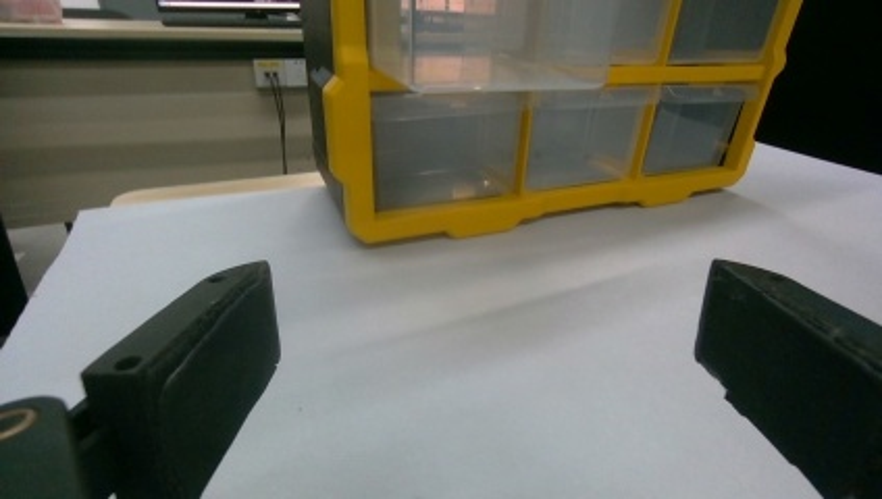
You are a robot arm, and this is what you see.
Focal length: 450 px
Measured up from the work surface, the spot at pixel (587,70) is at 0.13 m.
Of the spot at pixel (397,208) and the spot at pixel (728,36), the spot at pixel (397,208) is lower.
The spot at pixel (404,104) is 0.10 m above the work surface.
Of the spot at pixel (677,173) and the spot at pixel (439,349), the spot at pixel (677,173) is higher.
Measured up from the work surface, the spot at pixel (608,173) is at 0.03 m.
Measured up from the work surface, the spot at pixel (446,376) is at 0.00 m.
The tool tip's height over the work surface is 0.10 m.
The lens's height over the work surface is 0.16 m.
